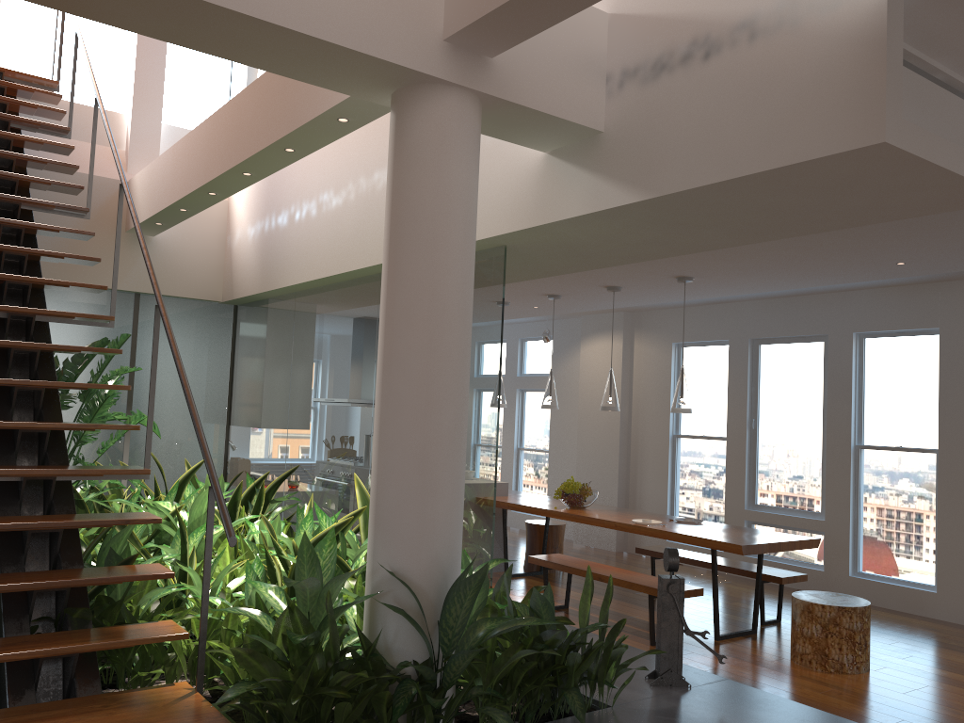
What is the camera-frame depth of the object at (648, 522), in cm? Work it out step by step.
Opposite edges: (631, 521), (661, 522)
True size across the view ≈ 22.9 cm
Apparent size = √((661 - 631)² + (522 - 521)²) = 30 px
Focal length ≈ 830 px
Depth = focal length × true size / apparent size = 830 × 22.9 / 30 = 633.6 cm
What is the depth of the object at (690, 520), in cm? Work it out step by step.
Opposite edges: (674, 519), (702, 522)
True size across the view ≈ 21.8 cm
Apparent size = √((702 - 674)² + (522 - 519)²) = 28 px
Depth = focal length × true size / apparent size = 830 × 21.8 / 28 = 646.2 cm
